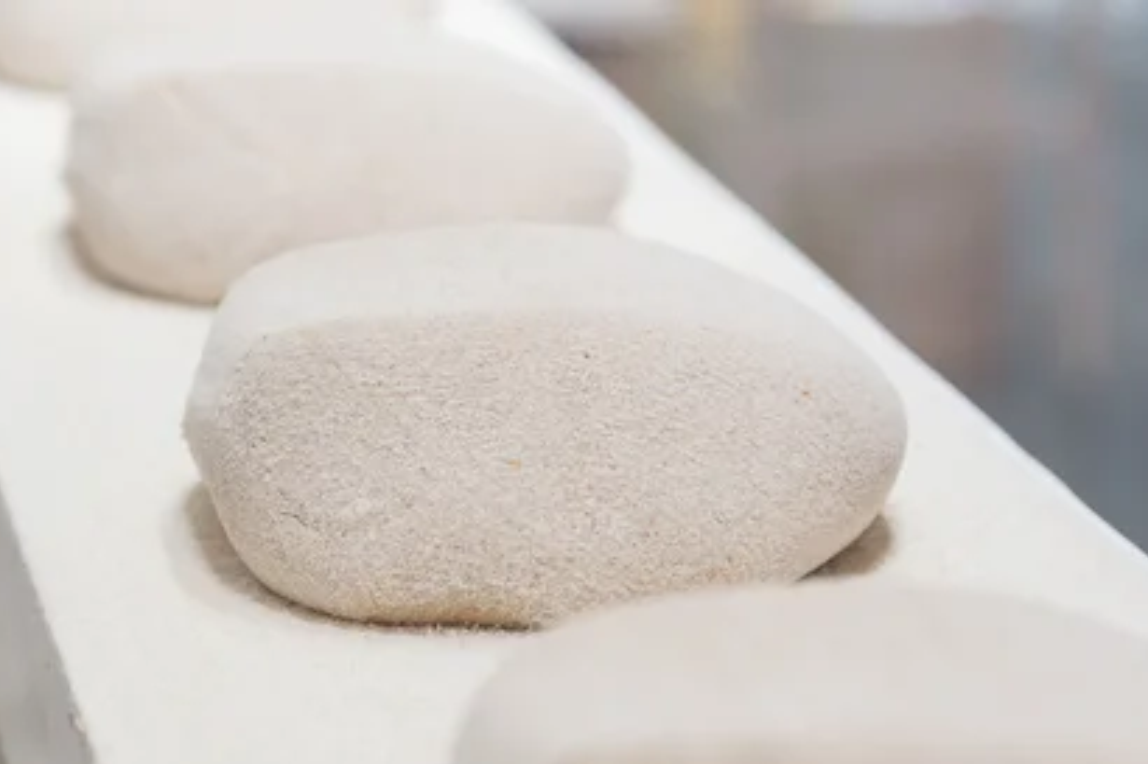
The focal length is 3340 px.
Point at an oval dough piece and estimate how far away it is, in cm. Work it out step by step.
Position in the image: (527, 423)
Edges: (186, 418), (903, 435)
Span in the image = sqrt((903 - 186)**2 + (435 - 418)**2) = 717 px
Physical span ~ 23.0 cm
Depth = focal length * physical span / span in the image = 3340 * 23.0 / 717 = 107.1 cm
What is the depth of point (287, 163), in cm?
133.2
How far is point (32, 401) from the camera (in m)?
1.256
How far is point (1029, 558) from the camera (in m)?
1.098
